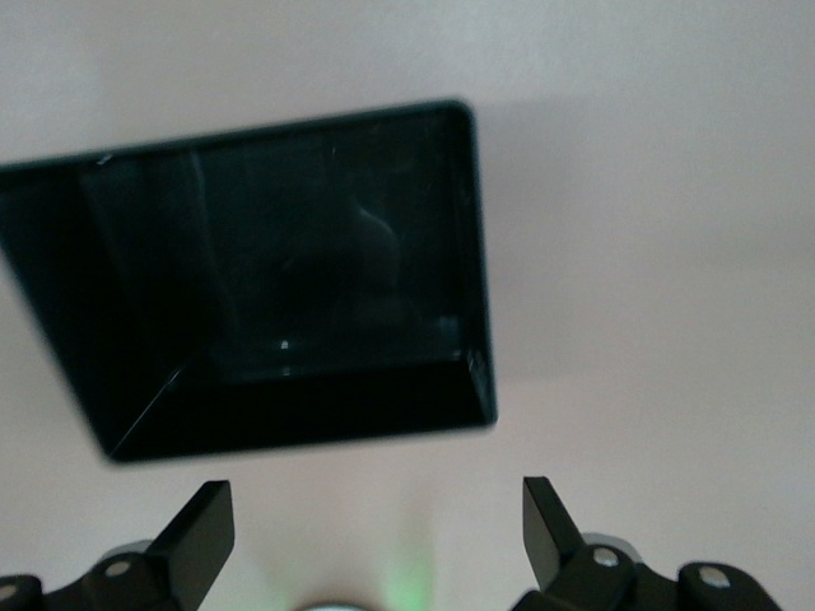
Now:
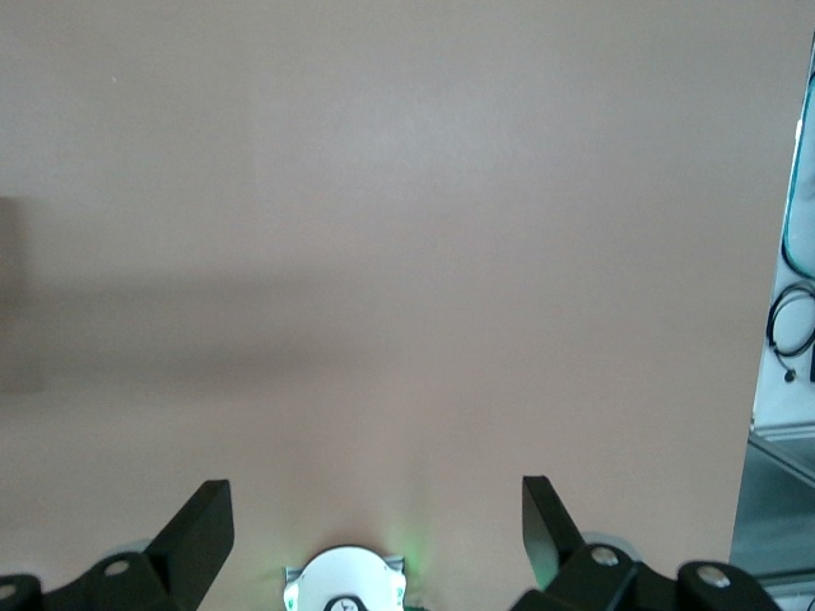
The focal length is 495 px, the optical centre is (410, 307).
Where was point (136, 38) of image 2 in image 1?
out of view
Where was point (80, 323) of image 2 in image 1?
out of view
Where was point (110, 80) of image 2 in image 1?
out of view
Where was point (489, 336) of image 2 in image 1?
[506, 378]
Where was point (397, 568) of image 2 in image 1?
out of view
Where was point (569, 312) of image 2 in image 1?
[635, 343]
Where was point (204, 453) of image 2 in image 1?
[143, 509]
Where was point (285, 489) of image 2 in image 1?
[248, 547]
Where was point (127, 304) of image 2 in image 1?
[1, 344]
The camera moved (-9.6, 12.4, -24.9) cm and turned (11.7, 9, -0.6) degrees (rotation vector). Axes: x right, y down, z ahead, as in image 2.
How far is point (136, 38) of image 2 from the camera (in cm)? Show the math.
Same point in image 1: out of view, so can't triangulate
Depth by eye ≈ 57.1 cm
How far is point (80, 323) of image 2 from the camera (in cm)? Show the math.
Same point in image 1: out of view, so can't triangulate
Depth by eye ≈ 63.4 cm
